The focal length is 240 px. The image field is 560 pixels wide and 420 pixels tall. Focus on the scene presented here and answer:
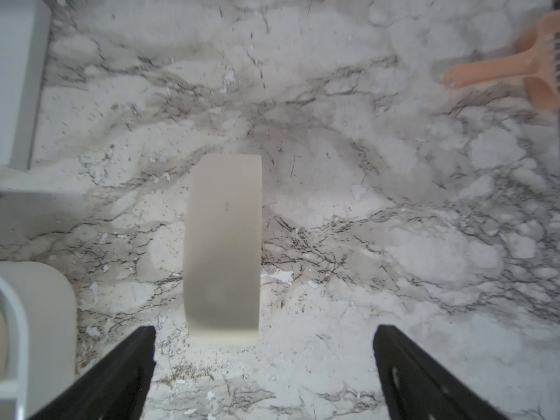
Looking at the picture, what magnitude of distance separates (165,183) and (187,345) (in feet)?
0.464

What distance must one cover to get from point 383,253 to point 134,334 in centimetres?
21.8

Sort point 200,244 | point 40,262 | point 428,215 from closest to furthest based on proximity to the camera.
1. point 200,244
2. point 40,262
3. point 428,215

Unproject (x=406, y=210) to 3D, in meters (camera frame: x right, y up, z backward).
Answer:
(0.123, 0.000, -0.245)

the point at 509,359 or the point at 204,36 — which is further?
the point at 509,359

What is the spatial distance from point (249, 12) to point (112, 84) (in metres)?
0.150

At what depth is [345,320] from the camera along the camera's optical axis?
0.230m

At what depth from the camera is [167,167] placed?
0.215 metres

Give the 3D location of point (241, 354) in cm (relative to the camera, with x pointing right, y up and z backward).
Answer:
(-3.6, -12.5, -21.6)

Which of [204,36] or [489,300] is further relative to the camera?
[489,300]

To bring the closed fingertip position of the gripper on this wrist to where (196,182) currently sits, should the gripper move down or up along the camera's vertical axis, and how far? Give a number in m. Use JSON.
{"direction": "up", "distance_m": 0.063}

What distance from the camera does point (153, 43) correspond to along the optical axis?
0.219 meters

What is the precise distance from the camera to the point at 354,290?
0.233m

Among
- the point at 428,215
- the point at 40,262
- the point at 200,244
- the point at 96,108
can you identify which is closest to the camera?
the point at 200,244

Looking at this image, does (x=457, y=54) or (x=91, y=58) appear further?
(x=457, y=54)

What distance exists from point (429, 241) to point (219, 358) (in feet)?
0.746

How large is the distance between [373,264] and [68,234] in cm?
28.8

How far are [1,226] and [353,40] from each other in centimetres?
37.6

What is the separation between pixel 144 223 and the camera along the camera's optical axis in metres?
0.209

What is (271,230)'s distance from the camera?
0.738ft

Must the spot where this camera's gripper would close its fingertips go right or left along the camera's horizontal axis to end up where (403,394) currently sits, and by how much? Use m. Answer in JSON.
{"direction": "right", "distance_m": 0.046}

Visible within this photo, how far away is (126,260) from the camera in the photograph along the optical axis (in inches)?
8.08

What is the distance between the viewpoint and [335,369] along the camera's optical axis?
0.227 meters

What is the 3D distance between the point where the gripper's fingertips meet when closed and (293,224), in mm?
140

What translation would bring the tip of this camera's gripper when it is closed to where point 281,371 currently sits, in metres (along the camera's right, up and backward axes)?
(0.005, -0.089, -0.125)

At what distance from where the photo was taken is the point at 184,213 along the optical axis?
0.704ft

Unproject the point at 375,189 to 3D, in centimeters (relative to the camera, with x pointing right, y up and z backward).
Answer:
(9.3, 1.9, -24.2)
